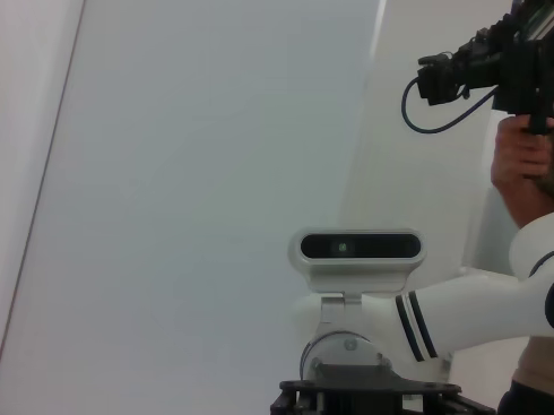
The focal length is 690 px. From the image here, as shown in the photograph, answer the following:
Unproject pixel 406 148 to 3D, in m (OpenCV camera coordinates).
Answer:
(0.358, -0.163, 1.920)

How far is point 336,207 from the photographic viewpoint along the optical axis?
33.59 inches

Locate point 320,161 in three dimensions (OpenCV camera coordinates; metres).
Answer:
(0.055, -0.058, 0.864)

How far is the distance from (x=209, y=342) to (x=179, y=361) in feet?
0.15

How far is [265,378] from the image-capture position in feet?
2.74

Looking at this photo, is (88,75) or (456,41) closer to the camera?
(88,75)

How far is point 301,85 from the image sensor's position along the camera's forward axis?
34.60 inches

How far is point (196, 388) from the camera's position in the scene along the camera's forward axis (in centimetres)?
84.3

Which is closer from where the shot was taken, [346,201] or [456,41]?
[346,201]

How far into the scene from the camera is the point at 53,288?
871 millimetres

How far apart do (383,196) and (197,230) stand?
1.11m

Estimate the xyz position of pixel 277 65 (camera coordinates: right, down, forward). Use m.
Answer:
(0.001, -0.184, 0.885)

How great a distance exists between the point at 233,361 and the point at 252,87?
0.34 m

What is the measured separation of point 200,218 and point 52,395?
0.29 meters

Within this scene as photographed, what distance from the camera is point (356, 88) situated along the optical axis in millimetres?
875

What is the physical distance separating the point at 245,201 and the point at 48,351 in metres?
0.31

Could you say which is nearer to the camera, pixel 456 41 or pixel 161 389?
pixel 161 389

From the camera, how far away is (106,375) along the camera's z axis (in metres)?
0.85

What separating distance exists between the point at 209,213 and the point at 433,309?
13.90 inches

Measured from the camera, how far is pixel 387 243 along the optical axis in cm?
56.2

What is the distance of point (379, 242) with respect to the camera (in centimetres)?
56.3
